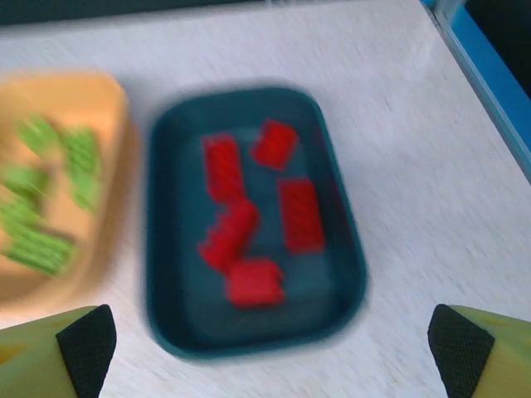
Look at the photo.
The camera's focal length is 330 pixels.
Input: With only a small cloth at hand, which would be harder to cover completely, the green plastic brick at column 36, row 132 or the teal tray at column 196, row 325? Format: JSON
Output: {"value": "the teal tray"}
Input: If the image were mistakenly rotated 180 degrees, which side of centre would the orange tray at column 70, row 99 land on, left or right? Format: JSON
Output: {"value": "right"}
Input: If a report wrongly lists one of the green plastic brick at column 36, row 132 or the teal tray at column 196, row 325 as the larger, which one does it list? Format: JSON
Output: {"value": "the green plastic brick"}
